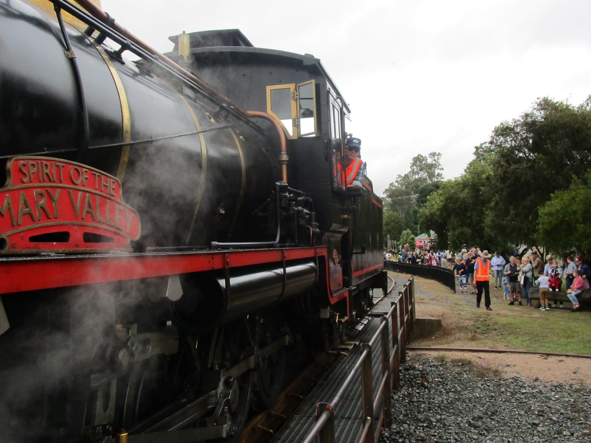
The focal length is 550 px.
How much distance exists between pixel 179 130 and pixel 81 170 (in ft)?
4.21

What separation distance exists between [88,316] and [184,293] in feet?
2.65

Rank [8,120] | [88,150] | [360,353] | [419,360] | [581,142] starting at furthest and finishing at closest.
[581,142] → [419,360] → [360,353] → [88,150] → [8,120]

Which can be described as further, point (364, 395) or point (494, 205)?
point (494, 205)

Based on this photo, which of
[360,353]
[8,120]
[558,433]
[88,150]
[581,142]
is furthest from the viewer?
[581,142]

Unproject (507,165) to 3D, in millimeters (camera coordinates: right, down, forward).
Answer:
(8875, -2356, 22796)

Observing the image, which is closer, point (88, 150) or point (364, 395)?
point (88, 150)

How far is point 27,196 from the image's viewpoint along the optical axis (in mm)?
1990

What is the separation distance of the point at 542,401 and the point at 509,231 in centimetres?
1849

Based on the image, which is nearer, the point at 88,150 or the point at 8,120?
the point at 8,120

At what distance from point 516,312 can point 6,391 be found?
1283 centimetres

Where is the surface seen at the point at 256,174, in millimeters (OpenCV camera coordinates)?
(-337, -407, 4739)

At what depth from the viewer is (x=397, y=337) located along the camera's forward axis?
6.26m

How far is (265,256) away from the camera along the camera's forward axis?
11.8 ft

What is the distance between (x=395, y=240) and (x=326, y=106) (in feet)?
239

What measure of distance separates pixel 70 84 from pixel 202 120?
1579mm

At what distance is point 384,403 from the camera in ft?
16.8

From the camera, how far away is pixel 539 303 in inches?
582

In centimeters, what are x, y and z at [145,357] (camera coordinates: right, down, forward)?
(-76, 68, 285)

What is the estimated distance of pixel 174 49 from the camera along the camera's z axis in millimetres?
6178

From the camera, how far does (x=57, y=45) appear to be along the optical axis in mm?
2468

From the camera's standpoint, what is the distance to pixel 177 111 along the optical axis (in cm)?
354

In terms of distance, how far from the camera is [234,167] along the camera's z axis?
13.9ft
